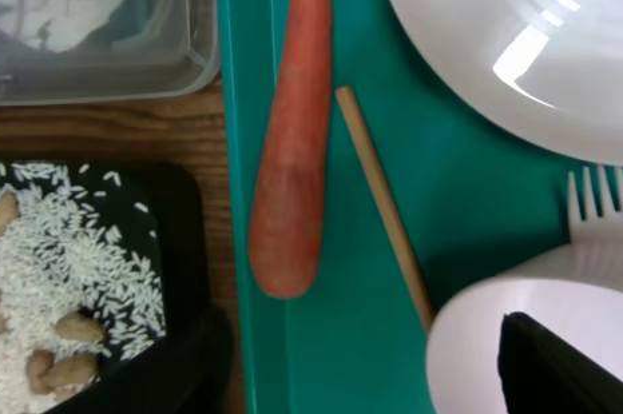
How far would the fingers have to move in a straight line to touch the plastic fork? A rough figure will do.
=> 4 in.
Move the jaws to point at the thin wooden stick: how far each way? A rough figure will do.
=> 0 in left and 1 in up.
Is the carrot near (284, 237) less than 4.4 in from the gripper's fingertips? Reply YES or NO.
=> YES.
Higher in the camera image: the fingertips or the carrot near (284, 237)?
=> The carrot near (284, 237).
